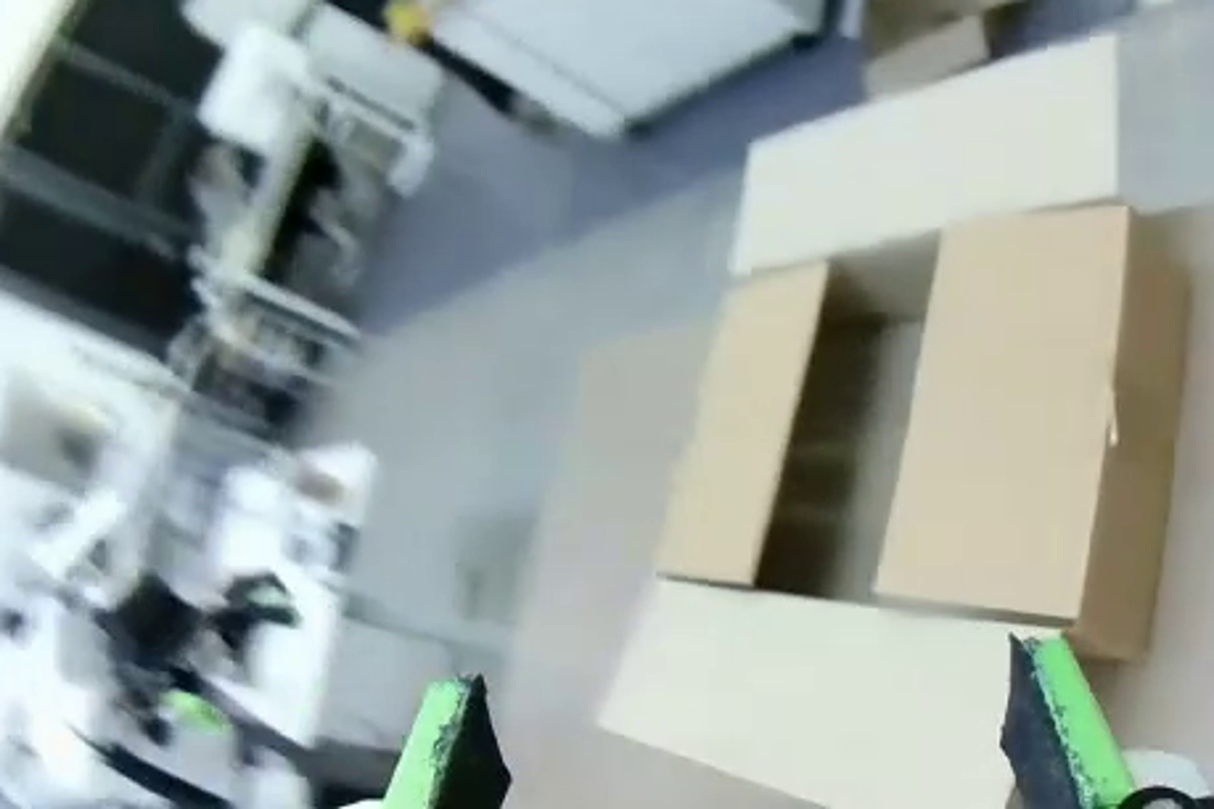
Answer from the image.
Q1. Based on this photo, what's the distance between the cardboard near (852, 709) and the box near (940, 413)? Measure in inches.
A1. 7.2

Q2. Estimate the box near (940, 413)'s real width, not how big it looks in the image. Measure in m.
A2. 0.237

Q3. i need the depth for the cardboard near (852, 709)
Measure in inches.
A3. 21.7

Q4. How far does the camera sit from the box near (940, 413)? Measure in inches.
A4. 22.1

